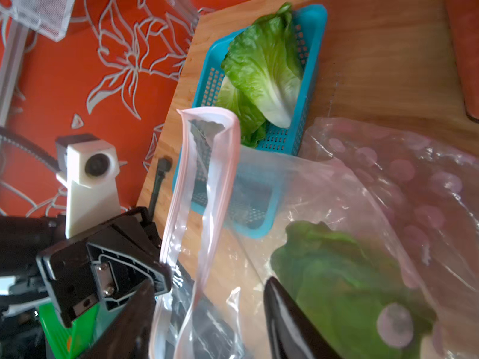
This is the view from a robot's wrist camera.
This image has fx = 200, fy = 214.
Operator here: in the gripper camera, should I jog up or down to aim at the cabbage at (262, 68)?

Move up in the image.

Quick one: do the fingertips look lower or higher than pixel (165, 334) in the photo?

The fingertips are higher in the photo.

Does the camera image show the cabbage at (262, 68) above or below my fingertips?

In the camera image, the cabbage at (262, 68) is above the fingertips.

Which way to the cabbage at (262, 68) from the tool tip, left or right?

From what I can see, right.

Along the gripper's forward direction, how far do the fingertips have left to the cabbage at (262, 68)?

About 309 millimeters along the axis.

